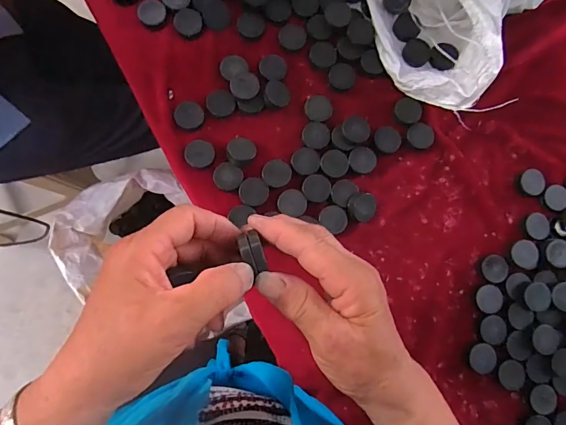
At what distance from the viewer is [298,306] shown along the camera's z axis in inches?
9.05

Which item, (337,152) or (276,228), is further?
(337,152)

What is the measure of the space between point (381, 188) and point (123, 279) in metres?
0.328

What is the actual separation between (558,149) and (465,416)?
34.5 cm

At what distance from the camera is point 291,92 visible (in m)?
0.470

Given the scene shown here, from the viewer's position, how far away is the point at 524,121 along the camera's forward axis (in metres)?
0.474

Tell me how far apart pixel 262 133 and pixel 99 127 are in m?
0.423

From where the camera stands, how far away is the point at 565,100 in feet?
1.605

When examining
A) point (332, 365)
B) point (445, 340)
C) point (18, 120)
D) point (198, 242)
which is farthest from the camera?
point (18, 120)

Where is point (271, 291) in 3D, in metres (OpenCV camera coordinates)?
(-0.007, 0.047, 0.232)

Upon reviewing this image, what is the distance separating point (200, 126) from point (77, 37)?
422 millimetres

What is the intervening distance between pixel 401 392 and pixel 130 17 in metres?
0.485

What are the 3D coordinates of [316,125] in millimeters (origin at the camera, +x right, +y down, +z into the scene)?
(40, -103, 457)

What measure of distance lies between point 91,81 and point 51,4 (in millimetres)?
138

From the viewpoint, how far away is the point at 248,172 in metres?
0.445

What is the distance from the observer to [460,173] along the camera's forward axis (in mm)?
468

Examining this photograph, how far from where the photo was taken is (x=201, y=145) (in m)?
0.446

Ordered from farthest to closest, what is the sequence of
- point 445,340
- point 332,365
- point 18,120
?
point 18,120 > point 445,340 > point 332,365

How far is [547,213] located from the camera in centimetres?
45.7

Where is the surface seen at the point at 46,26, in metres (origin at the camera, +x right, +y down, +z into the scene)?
(-0.402, -0.317, 0.684)

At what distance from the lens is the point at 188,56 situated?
470mm

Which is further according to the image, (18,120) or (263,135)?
(18,120)
